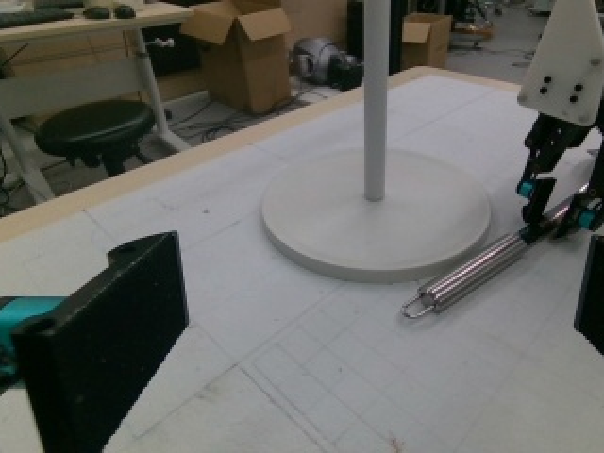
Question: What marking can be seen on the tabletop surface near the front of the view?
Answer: Faint thin lines form a grid on the white surface.

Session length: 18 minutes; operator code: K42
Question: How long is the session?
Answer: 18 minutes

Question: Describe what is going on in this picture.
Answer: A robot gripper on the right is at a shiny metal utensil with a wire loop at its end, lying on a white tabletop. Beside it stands a pole on a round white base, and dark gripper fingers show at the edges of the view. Behind the table are cardboard boxes, a desk and cables on the floor.

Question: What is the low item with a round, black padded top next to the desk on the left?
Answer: A stool

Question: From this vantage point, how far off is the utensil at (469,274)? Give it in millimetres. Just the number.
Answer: 287

